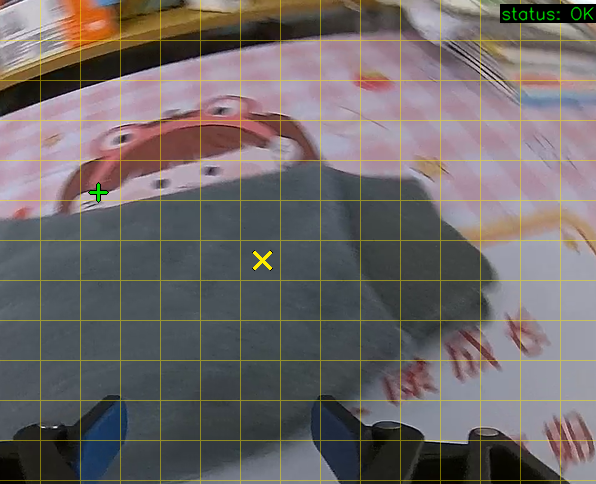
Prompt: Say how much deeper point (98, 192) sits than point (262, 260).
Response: 79 mm

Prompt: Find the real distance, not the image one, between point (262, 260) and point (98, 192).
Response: 159 mm

